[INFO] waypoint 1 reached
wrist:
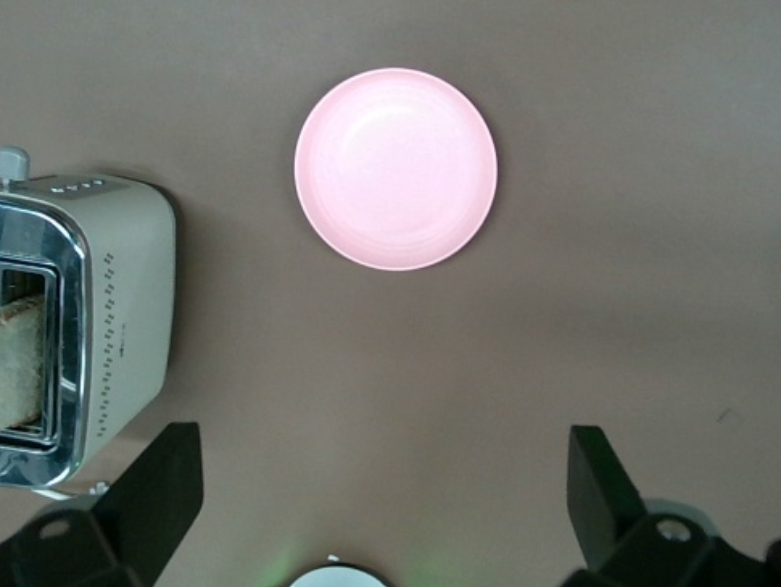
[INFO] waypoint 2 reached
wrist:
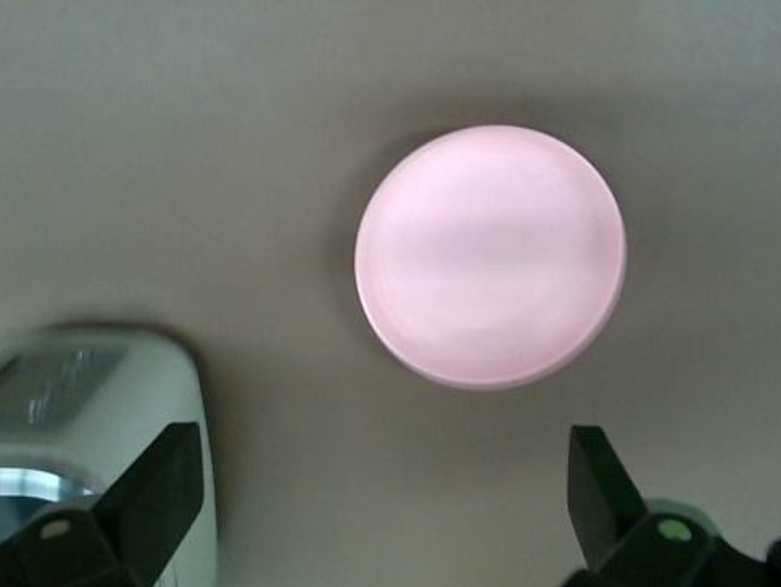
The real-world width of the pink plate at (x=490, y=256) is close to 8.0 inches.
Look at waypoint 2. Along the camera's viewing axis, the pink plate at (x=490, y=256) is 18.9 inches out.
